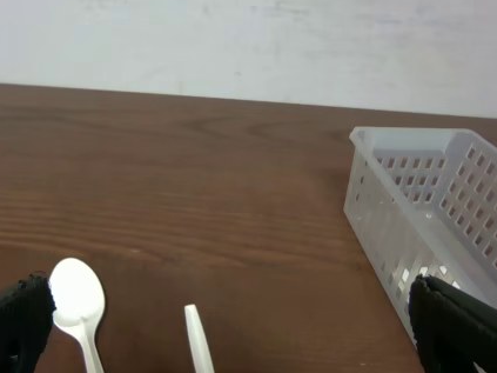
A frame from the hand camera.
Report the distance the white basket at column 457, row 219 lies ahead of the fingertips along the gripper's heading. -> 227 mm
Does the white basket at column 457, row 219 lie left or right of the jaws? -> right
In the photo, does the spoon at column 74, row 280 appear to the left of the hand? Return a boolean. -> true
What's the forward offset of the spoon at column 74, row 280 from the fingertips along the tool axis? -> 149 mm
